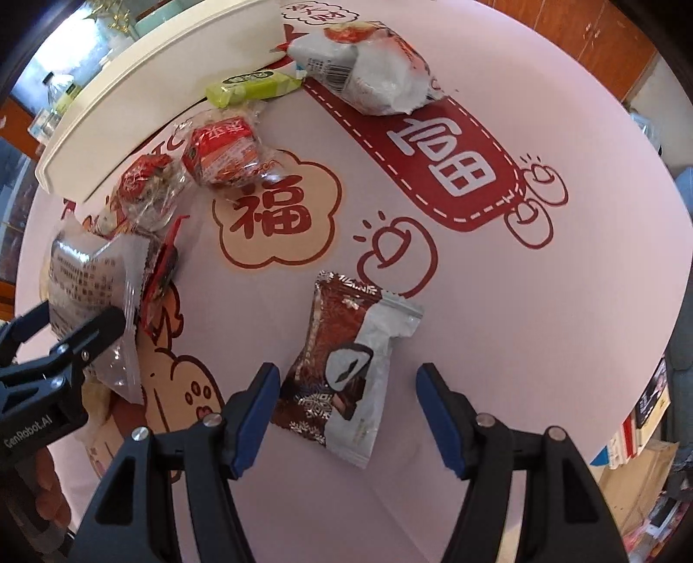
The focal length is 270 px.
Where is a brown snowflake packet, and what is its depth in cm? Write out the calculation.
Pixel: (330, 401)
Opposite edges: (301, 351), (386, 383)
Size in the image = √((386 - 301)² + (383 - 351)²) = 91 px
Real size ≈ 3.9 cm
Depth = focal length · real size / size in the image = 270 · 3.9 / 91 = 11.6 cm
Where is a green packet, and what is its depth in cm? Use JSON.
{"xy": [260, 85], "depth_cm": 14.4}
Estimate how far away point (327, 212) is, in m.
0.141
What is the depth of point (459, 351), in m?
0.122
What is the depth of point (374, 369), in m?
0.106
